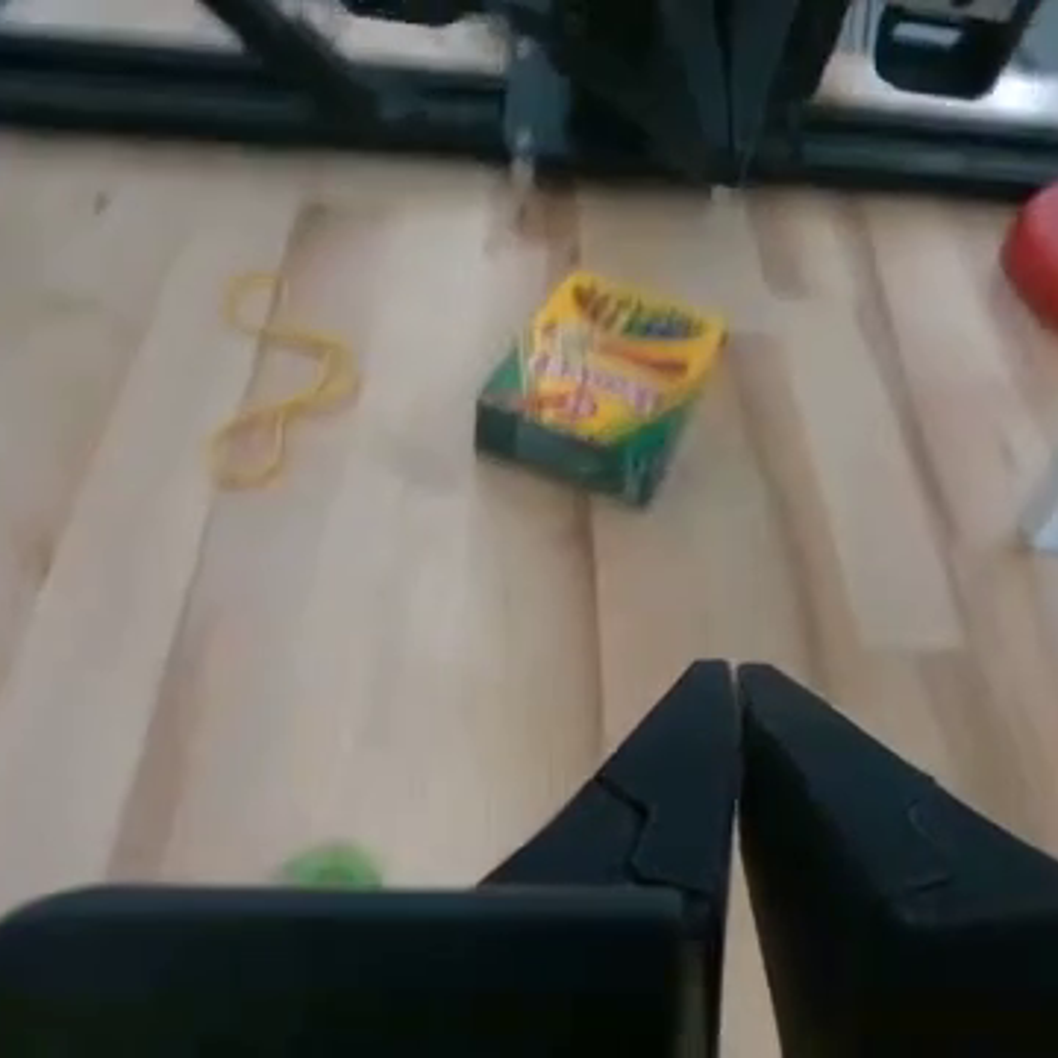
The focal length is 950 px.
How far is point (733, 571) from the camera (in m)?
0.356
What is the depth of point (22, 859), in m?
0.258
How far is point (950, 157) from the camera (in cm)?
55.9
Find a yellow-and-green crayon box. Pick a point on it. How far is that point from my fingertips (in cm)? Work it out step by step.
Where the fingertips would meet: pixel (748, 699), depth ≈ 10.9 cm
Yellow-and-green crayon box: pixel (598, 386), depth ≈ 37.1 cm
Forward = object depth − fingertip depth = 37.1 − 10.9 = 26.2 cm
Right of the fingertips ≈ -3.3 cm
Down from the fingertips ≈ -7.7 cm
Distance = √(forward² + right² + down²) = √(26.2² + (-3.3)² + (-7.7)²) = 27.5 cm
